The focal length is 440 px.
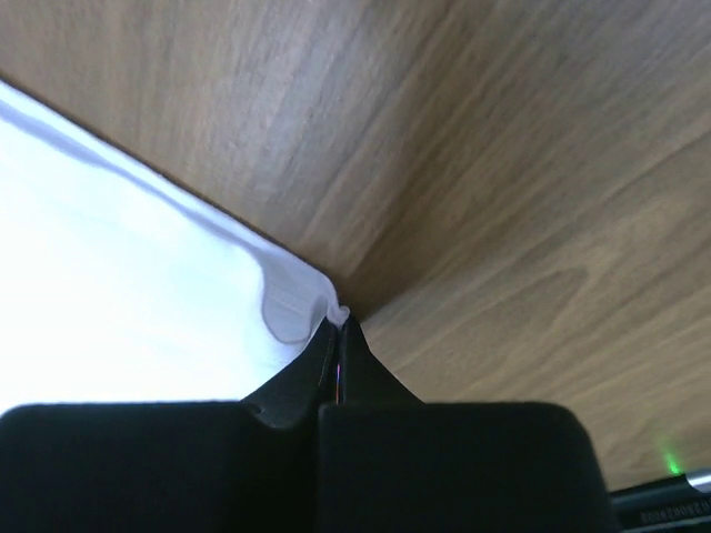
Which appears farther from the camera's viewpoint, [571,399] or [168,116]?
[571,399]

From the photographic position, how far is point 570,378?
0.150 m

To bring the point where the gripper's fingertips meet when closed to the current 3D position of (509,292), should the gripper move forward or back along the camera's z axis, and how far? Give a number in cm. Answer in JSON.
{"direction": "back", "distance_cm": 1.9}

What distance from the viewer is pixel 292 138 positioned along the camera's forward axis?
4.29 inches

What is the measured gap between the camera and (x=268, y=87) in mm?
101

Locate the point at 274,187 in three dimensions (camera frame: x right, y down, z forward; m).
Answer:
(-0.023, -0.023, 0.120)

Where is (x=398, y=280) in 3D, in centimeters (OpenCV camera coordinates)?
(1.2, 0.4, 13.5)

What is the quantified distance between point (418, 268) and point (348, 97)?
54mm

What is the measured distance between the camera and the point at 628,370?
143 millimetres

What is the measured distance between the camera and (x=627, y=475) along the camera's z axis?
18.8cm

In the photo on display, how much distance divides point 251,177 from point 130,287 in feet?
0.248

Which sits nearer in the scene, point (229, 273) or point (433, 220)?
point (433, 220)

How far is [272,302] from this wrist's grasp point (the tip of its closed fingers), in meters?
0.026

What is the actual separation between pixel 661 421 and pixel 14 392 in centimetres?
33.2

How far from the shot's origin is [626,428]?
16.4cm

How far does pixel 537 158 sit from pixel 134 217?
0.117 meters

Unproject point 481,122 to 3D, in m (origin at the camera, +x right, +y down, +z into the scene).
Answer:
(0.028, -0.033, 0.097)

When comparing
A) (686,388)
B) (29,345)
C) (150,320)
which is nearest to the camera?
(686,388)

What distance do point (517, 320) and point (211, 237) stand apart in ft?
0.324

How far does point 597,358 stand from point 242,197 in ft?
0.403

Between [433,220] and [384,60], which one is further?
[433,220]

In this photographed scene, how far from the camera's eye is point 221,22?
0.093 meters

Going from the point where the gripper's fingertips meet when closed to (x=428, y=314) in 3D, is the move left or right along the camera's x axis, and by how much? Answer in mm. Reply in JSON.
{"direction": "right", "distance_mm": 29}

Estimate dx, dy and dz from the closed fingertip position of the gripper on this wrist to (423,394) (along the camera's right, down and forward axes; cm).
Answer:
(3.2, 3.1, 2.5)

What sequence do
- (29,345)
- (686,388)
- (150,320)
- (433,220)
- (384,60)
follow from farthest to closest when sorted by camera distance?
(29,345) → (150,320) → (686,388) → (433,220) → (384,60)

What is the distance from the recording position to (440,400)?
17.6cm

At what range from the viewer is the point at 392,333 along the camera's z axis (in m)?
0.153
